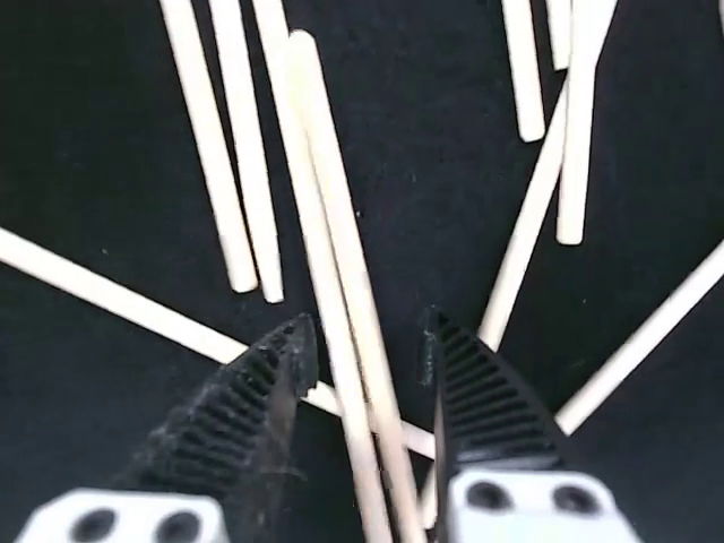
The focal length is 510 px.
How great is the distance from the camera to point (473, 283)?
13.2 cm

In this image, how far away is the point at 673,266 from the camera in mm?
144

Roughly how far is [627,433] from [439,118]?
0.11 meters

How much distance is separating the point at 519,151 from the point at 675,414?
96 mm

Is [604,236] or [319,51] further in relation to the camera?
[604,236]

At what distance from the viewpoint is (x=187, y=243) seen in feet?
0.38

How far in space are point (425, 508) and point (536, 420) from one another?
2.46 inches

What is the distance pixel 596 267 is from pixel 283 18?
0.10 meters

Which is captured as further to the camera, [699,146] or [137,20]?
[699,146]

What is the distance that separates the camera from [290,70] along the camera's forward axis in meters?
0.11

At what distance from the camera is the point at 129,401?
0.12 meters

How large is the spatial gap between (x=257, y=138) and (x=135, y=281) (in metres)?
0.04

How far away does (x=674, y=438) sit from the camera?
15.7 cm

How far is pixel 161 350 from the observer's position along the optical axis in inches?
4.70

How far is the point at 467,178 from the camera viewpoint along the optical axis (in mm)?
126

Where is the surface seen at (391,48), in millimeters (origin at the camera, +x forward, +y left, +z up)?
(116, -8, 49)

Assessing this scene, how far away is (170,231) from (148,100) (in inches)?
1.10

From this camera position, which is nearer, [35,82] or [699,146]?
[35,82]

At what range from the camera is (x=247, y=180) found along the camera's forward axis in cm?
11.4

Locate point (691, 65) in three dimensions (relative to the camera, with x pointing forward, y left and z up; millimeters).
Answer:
(132, -87, 51)

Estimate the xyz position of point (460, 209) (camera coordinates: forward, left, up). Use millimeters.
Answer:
(127, -26, 14)
